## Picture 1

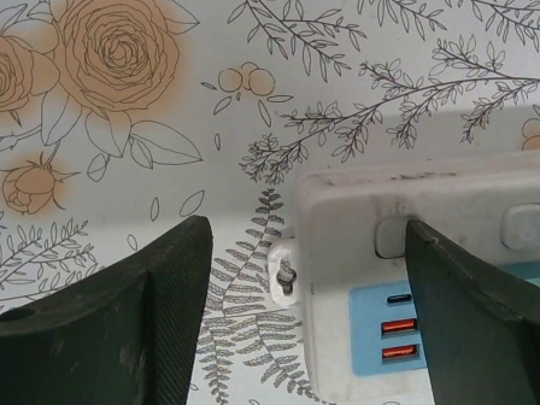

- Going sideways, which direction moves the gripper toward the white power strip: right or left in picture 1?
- right
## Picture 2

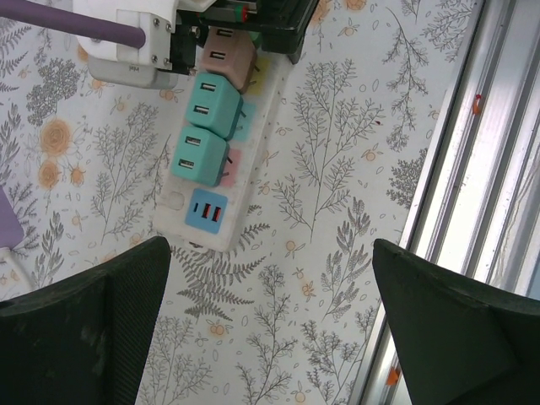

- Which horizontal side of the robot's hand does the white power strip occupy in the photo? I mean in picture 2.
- left
